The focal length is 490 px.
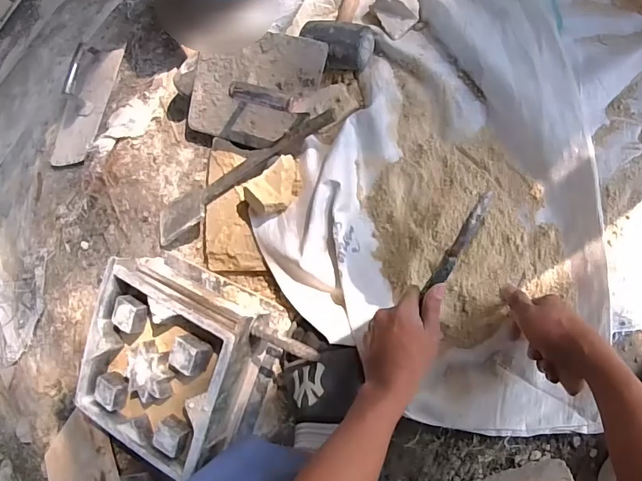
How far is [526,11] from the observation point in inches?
23.13

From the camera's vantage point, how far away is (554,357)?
0.46 meters

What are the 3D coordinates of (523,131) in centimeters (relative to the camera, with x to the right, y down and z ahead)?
(25.5, -15.0, 58.1)

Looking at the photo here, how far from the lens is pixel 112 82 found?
2.720 ft

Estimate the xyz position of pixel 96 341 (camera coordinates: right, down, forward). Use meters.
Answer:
(-0.323, 0.126, 0.624)

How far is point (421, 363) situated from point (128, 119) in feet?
2.16

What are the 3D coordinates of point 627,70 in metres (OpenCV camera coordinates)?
(0.402, -0.259, 0.543)

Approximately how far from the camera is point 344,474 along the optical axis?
404 mm

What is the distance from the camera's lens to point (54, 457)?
785 mm

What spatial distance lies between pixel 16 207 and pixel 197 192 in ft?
1.76

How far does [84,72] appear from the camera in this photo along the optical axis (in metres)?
0.87

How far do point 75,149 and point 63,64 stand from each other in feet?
0.84

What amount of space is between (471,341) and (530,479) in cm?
19.3

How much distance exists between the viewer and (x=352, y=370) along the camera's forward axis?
0.61 metres

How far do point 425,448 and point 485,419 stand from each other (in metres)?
0.10

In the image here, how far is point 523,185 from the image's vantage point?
592 millimetres

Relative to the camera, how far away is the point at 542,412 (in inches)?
20.65

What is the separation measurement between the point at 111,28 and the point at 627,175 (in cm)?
97.6
